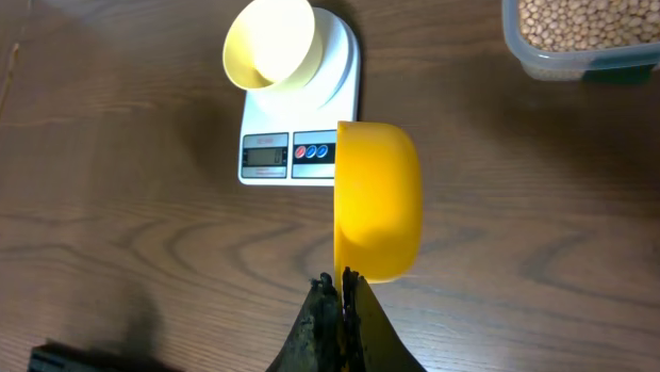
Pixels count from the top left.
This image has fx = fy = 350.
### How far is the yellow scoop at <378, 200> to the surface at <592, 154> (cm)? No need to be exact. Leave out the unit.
30

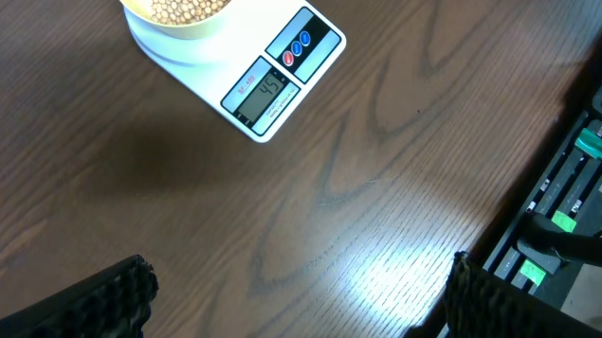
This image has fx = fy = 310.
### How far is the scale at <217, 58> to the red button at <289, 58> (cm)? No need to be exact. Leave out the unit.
7

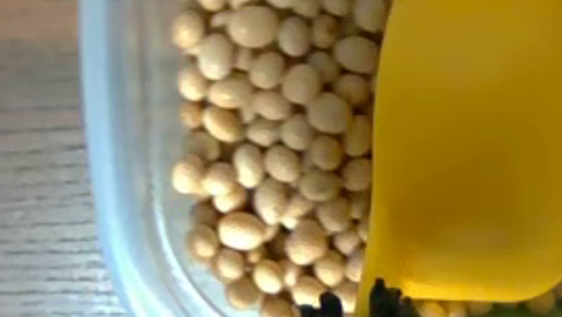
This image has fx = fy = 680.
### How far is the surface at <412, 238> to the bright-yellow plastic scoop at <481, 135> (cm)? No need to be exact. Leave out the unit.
2

